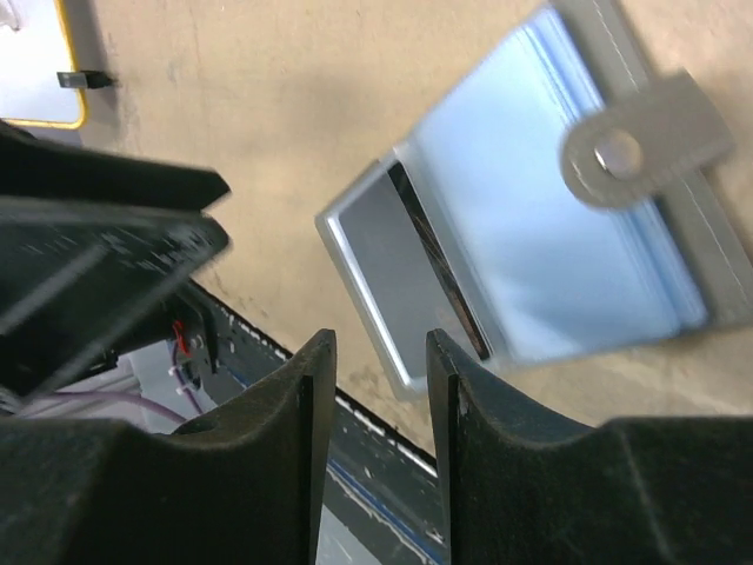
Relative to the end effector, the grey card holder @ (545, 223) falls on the right.
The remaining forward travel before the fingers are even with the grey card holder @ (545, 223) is 23 millimeters.
